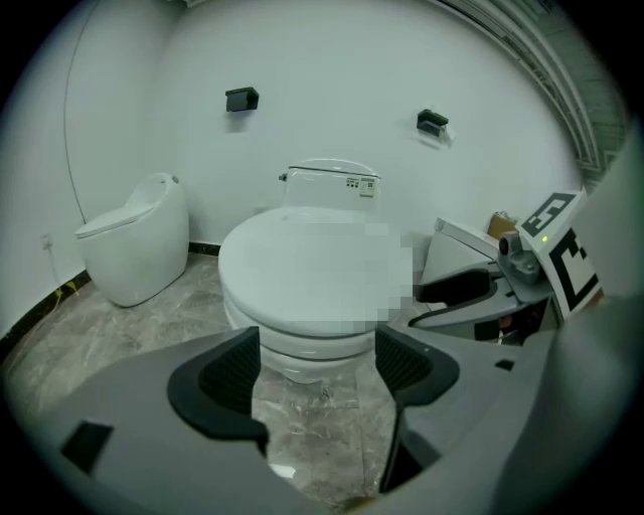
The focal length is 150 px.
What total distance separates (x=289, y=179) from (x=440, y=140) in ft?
3.277

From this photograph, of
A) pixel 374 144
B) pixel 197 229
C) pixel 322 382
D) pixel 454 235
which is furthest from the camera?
pixel 197 229

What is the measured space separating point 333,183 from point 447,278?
0.512 metres

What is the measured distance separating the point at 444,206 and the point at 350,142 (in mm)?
756

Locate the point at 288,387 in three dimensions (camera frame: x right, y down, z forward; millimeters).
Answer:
(-98, 418, 377)

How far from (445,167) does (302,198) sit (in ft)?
3.198

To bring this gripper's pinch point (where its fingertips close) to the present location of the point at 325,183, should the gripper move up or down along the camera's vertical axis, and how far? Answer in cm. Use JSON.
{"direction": "up", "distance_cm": 32.6}

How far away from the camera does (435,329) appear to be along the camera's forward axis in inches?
3.91

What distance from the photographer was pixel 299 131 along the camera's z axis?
2.388ft

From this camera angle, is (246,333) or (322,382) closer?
(246,333)

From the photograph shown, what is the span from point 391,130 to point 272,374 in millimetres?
1298

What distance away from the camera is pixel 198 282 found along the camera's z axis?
761mm

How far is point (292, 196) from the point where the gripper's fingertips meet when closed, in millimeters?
543

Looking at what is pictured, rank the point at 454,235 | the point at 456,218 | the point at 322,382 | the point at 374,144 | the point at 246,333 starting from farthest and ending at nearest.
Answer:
the point at 456,218, the point at 374,144, the point at 454,235, the point at 322,382, the point at 246,333

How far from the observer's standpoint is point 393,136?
0.709m

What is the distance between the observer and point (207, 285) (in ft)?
2.489

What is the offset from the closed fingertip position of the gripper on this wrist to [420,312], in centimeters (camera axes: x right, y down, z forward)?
(52.8, 26.0, 58.7)

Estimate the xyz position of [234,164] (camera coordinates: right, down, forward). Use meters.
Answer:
(-0.538, -0.570, 0.807)

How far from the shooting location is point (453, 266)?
0.621 m

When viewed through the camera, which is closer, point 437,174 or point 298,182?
point 298,182

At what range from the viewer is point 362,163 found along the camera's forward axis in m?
0.790

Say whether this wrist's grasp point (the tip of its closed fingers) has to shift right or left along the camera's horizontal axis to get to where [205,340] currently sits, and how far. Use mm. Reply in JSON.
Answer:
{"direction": "left", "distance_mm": 61}

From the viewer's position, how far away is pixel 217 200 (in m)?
0.899

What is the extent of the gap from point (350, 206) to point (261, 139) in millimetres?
714

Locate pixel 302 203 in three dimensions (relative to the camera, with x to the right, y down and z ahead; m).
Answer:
(-0.068, -0.195, 0.567)

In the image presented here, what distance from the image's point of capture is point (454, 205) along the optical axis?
0.838 m

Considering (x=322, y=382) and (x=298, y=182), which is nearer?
(x=322, y=382)
